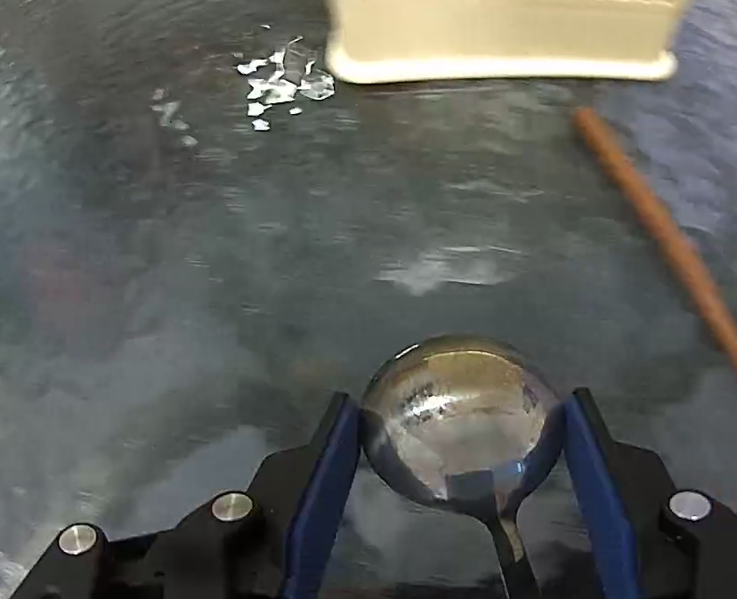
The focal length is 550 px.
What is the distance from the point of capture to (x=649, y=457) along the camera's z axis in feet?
0.286

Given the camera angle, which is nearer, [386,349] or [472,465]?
[472,465]

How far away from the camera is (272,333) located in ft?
0.491

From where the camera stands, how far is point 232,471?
0.133 meters

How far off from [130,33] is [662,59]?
0.246 metres

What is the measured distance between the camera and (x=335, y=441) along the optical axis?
10.5cm

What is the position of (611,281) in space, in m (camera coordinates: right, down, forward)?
(0.069, -0.005, 0.145)

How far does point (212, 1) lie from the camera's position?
23.6cm

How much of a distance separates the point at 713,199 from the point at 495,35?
0.095m

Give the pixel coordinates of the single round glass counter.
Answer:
(109,231)

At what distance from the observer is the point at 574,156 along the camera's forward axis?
16.6 centimetres

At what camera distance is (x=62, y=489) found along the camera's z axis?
5.30 inches

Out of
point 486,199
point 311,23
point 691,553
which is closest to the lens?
point 691,553

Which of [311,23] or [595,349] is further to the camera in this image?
[311,23]

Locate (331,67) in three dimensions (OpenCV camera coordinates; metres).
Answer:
(-0.017, -0.089, 0.198)

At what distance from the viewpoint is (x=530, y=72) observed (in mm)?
180

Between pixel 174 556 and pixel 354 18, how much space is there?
0.535ft

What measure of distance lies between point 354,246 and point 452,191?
35mm
